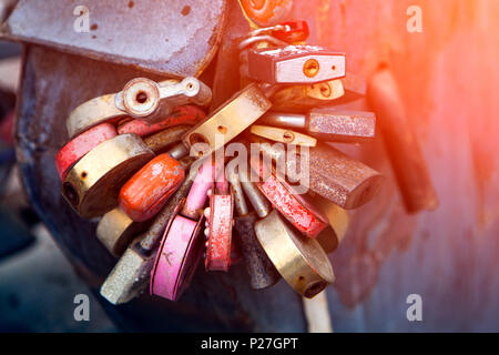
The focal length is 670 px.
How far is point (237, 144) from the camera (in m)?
0.380
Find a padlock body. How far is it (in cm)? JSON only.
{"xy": [295, 64], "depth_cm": 33.6}
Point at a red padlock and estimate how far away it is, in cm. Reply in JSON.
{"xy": [220, 226], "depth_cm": 35.2}
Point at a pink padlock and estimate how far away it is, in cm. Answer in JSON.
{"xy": [182, 240], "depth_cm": 35.8}
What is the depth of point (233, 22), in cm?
38.4
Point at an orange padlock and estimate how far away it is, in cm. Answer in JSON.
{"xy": [151, 188], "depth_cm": 35.2}
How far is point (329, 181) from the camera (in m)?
0.352
